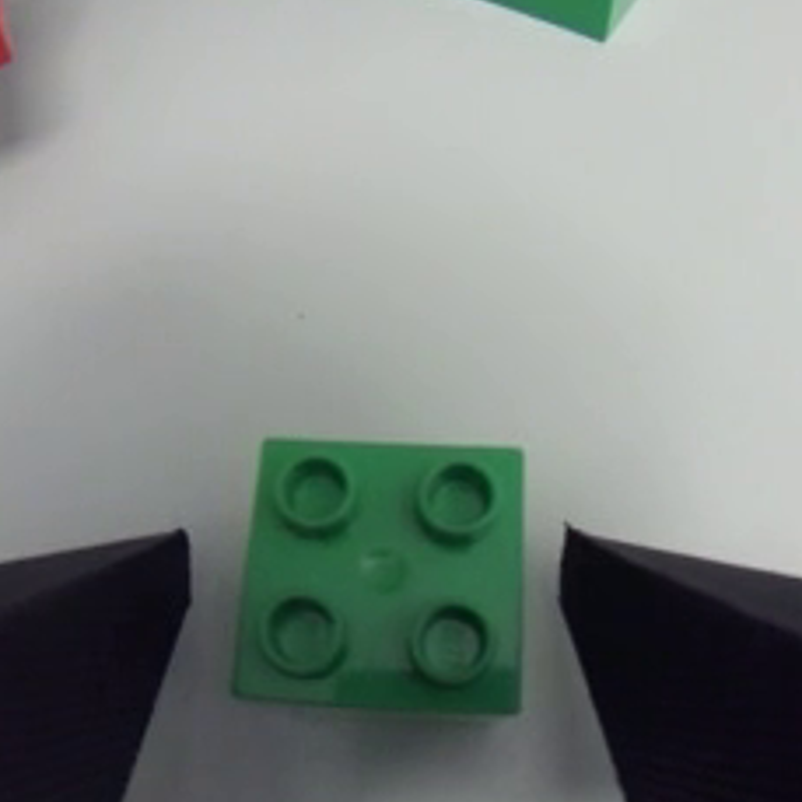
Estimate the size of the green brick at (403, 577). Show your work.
Real size ≈ 3.1 cm
Edge pixels: (247, 570), (520, 583)
Size in the image = sqrt((520 - 247)^2 + (583 - 570)^2) = 273 px
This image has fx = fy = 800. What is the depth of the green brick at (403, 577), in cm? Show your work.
Depth = focal length * real size / size in the image = 800 * 3.1 / 273 = 9.1 cm
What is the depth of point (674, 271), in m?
0.15
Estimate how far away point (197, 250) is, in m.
0.16
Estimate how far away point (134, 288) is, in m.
0.15
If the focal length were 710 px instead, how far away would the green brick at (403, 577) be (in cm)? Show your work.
Depth = focal length * real size / size in the image = 710 * 3.1 / 273 = 8.1 cm
